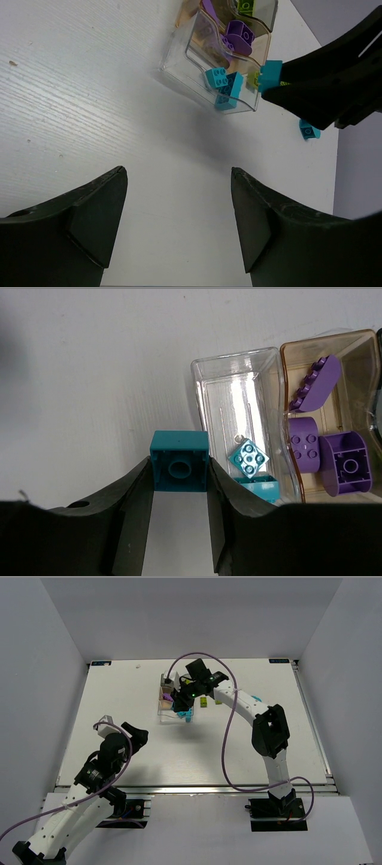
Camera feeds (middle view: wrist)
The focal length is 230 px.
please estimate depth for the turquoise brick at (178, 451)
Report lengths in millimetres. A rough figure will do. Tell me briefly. The estimated depth of the turquoise brick at (178, 451) from the camera is 132 millimeters.
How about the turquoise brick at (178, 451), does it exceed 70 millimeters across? No.
